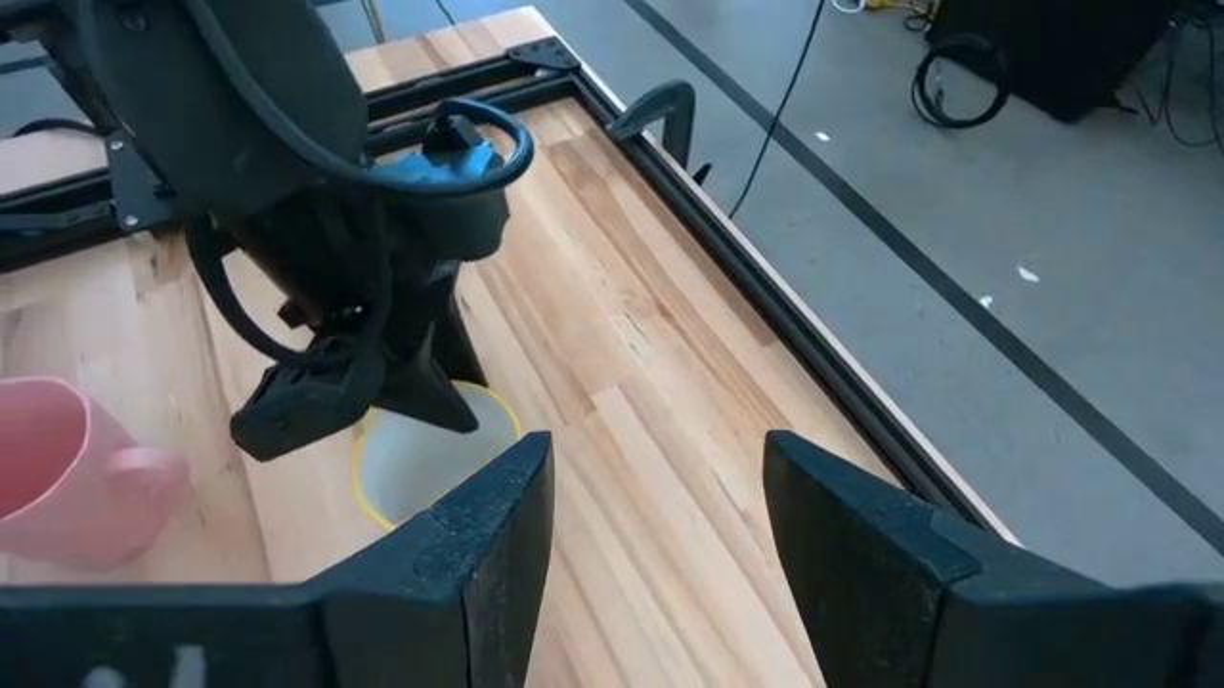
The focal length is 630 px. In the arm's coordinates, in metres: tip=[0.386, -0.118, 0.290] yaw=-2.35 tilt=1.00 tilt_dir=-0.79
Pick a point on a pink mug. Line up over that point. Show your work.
Pink mug: pixel (90, 488)
Spot straight below the gripper: below the image
Error right in the image ≈ -0.280 m
Error up in the image ≈ 0.082 m
Image right, in the arm's axes = (cos(yaw), sin(yaw)) = (cos(-2.35), sin(-2.35)) = (-0.703, -0.711)
Image up, in the arm's axes = (-sin(yaw), cos(yaw)) = (0.711, -0.703)
Move = error right * image right + error up * image up = -0.280 * (-0.703, -0.711) + 0.082 * (0.711, -0.703) = (0.255, 0.141) m
Target = tip + move = (0.386, -0.118) + (0.255, 0.141) = (0.641, 0.023) m
Distance to move = sqrt(0.255^2 + 0.141^2) = 0.291 m
Lined up already (within 0.02 m)? 0.291 >= 0.02, so no
